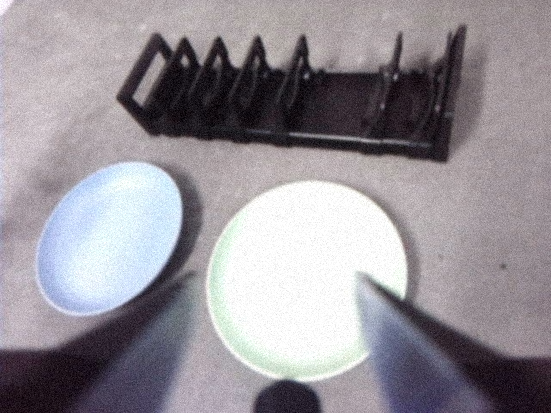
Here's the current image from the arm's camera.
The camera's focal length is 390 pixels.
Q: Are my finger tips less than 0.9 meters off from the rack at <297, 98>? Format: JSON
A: {"value": true}
